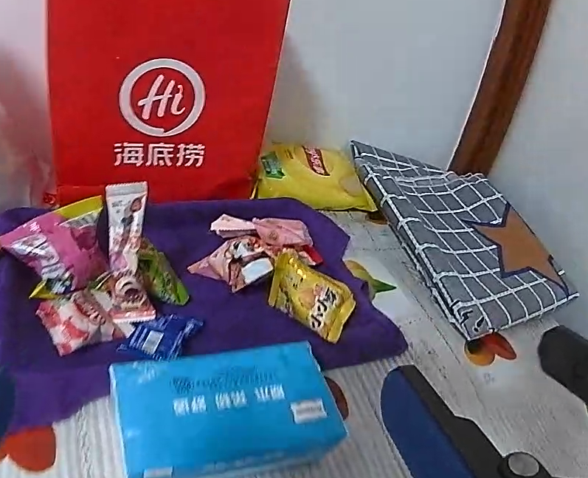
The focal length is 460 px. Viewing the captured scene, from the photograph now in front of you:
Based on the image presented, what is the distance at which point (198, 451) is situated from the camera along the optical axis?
0.853 ft

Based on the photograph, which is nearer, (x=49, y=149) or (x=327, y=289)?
(x=327, y=289)

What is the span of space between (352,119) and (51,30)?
46.0 centimetres

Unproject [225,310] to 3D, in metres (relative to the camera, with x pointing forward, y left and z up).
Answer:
(0.427, 0.065, -0.069)

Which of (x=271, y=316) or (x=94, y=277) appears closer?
(x=94, y=277)

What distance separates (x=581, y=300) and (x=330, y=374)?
0.474 m

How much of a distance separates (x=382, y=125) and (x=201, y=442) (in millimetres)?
579

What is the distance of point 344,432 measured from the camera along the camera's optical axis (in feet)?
0.987

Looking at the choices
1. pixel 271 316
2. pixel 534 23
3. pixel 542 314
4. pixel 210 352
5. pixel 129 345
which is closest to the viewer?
pixel 129 345

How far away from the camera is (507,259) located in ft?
1.962

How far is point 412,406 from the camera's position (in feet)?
0.328

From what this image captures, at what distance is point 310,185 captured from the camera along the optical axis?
58.3 cm

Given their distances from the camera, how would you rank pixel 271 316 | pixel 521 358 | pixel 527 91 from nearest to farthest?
pixel 271 316, pixel 521 358, pixel 527 91

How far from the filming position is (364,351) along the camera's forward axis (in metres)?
0.420

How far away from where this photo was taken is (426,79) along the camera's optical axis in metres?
0.684

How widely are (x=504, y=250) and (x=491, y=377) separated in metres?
0.230

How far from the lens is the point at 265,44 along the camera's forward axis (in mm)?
414

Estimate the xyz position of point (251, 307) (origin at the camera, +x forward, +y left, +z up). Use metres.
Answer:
(0.440, 0.040, -0.067)

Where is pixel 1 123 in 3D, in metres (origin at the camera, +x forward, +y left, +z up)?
(0.385, 0.294, 0.122)

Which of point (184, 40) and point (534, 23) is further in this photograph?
point (534, 23)

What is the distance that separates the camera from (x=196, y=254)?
0.479 meters

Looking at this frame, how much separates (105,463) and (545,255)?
63.3cm

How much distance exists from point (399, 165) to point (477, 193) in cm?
13.9
